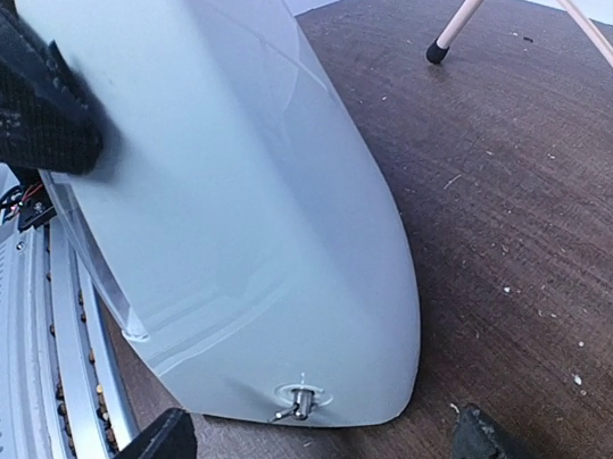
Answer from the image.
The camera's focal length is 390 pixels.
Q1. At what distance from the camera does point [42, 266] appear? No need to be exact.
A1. 28 centimeters

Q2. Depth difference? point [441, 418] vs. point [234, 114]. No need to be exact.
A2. 8 centimeters

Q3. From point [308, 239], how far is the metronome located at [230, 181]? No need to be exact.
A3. 2 centimeters

